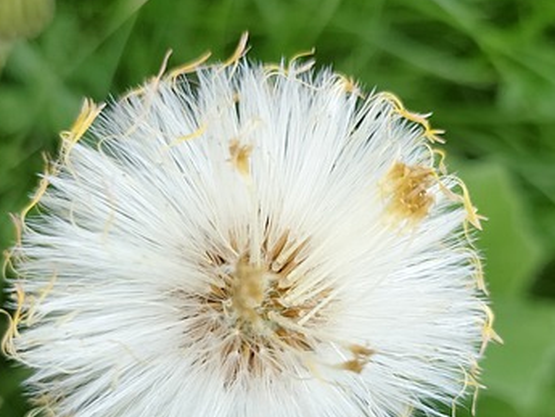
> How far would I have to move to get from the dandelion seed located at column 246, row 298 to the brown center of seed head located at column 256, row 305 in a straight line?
1 mm.
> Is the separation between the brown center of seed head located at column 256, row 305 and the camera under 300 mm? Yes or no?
Yes.
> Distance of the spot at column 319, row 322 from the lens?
134 mm.
